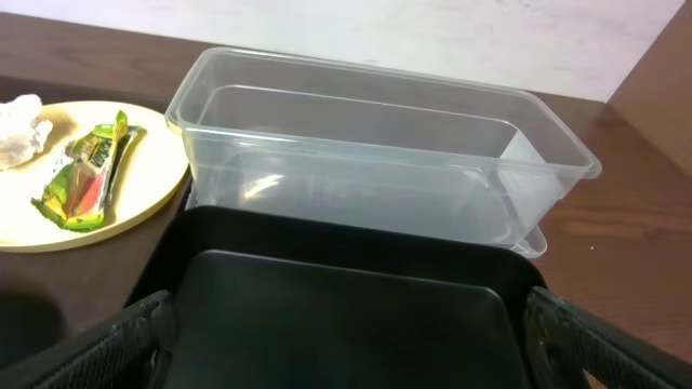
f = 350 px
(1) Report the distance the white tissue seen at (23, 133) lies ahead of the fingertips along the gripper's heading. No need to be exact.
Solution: 224 mm
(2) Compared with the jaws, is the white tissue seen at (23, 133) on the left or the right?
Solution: left
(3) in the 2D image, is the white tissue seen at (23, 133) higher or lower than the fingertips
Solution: higher
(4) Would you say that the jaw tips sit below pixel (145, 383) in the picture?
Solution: no
